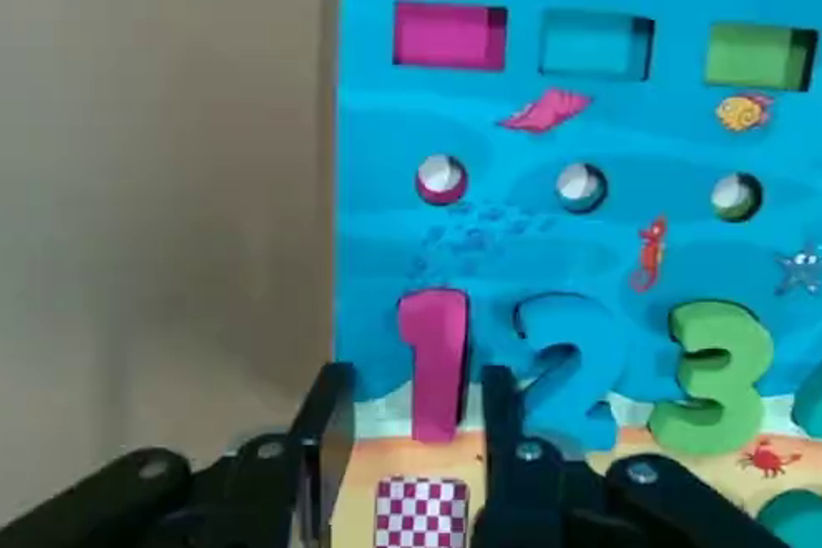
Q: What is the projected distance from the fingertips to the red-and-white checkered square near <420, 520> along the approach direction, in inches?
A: 0.3 in along the approach axis.
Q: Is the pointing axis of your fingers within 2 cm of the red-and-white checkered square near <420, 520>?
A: no
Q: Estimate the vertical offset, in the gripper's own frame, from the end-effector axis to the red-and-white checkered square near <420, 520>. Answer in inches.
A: It's 1.5 in down.
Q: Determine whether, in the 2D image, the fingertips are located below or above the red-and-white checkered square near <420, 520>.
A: In the 2D image, the fingertips are above the red-and-white checkered square near <420, 520>.
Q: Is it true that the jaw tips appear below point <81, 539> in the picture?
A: No.
